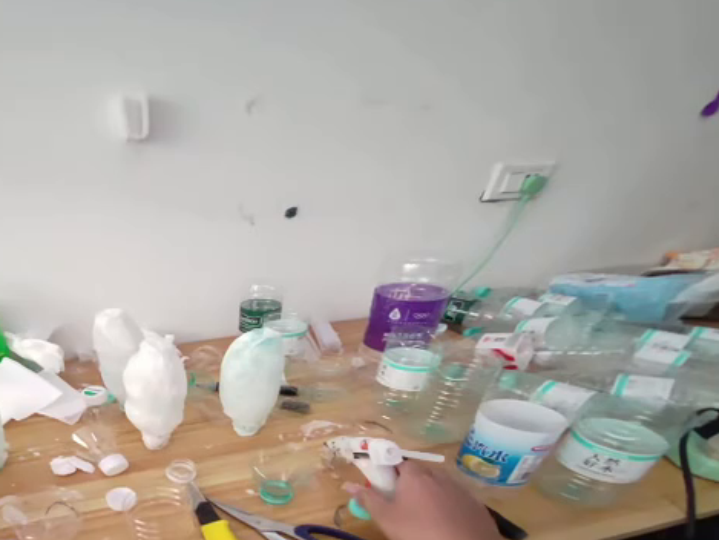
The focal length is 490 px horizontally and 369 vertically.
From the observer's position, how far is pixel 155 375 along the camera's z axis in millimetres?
437

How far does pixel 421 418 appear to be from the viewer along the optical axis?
61.1cm

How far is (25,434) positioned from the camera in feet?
1.523

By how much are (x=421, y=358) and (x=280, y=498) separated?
279 millimetres

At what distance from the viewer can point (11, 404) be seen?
0.503 m

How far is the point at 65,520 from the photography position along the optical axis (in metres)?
0.336

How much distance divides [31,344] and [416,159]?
0.704m

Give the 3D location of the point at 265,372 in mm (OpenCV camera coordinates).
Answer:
(-84, 132, 502)

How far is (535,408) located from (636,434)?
98 mm

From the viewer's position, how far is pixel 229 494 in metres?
0.428

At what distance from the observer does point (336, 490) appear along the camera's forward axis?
1.551ft

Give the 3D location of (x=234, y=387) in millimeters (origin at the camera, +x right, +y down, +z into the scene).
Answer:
(-116, 154, 496)

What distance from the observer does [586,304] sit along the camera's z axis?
1051mm

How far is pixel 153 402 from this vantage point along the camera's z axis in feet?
1.454

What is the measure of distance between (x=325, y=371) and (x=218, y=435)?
8.67 inches

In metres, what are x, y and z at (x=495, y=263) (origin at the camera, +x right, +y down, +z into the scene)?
(0.224, -0.001, 1.090)
